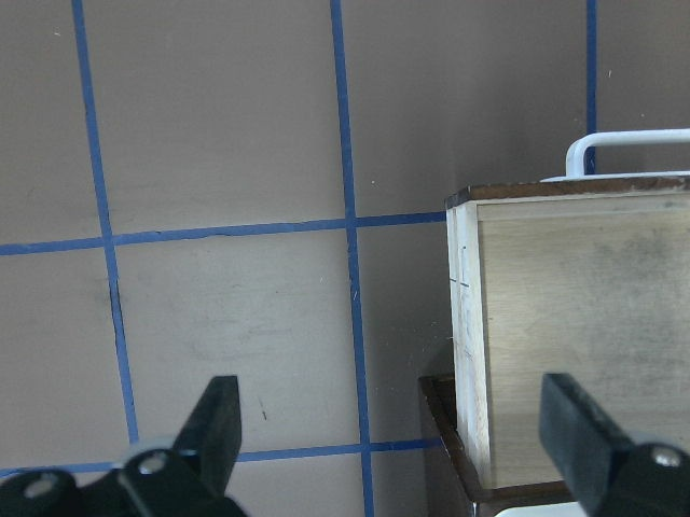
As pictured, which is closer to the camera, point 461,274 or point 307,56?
point 461,274

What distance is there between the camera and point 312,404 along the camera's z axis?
0.520 m

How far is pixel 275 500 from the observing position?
1.748 feet

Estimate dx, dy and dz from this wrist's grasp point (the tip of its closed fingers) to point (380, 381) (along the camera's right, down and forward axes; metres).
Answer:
(0.016, 0.089, 0.359)

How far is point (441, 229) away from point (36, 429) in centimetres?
46.2

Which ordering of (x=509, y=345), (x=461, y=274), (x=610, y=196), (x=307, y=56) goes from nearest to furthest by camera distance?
(x=610, y=196)
(x=461, y=274)
(x=509, y=345)
(x=307, y=56)

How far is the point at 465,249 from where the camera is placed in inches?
13.64

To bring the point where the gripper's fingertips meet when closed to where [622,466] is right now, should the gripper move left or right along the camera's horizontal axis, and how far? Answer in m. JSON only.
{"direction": "right", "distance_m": 0.040}

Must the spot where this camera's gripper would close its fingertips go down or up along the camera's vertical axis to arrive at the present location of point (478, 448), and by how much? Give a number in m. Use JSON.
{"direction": "down", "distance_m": 0.095}

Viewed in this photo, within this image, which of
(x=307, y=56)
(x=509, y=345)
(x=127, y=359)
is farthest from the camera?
(x=127, y=359)

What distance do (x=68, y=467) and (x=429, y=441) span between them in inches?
14.75

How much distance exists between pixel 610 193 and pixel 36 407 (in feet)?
1.840

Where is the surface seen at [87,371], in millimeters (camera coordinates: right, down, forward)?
(-269, 115, 510)

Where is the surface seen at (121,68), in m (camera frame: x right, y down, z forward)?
(-0.218, -0.178, 0.472)

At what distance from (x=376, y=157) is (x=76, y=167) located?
0.289 m

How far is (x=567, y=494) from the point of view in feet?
1.006

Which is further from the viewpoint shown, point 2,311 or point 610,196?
point 2,311

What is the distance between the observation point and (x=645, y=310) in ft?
1.279

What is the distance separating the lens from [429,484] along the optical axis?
0.510 metres

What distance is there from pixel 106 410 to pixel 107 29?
1.227 feet

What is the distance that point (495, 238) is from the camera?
0.389m

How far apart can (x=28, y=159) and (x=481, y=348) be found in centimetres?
44.9

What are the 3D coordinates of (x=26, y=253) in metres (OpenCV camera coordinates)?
(-0.321, -0.004, 0.493)

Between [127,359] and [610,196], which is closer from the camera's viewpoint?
[610,196]

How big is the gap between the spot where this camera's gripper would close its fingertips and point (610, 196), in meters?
0.239

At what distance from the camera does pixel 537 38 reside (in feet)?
1.566

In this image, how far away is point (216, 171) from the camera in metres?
0.487
